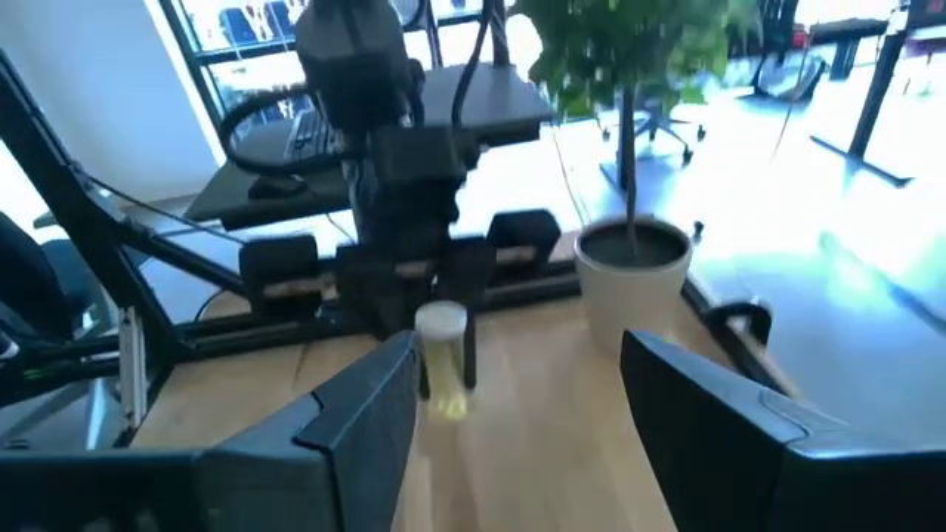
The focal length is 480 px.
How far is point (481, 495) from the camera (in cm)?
46.4
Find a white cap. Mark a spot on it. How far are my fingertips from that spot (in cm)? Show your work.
Where the fingertips would meet: at (529, 348), depth ≈ 10.9 cm
White cap: at (438, 318), depth ≈ 27.2 cm
Forward = object depth − fingertip depth = 27.2 − 10.9 = 16.3 cm
Right of the fingertips ≈ -3.6 cm
Down from the fingertips ≈ 1.0 cm
Distance = √(forward² + right² + down²) = √(16.3² + (-3.6)² + 1.0²) = 16.7 cm
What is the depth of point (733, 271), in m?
2.05
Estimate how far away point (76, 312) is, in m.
1.37
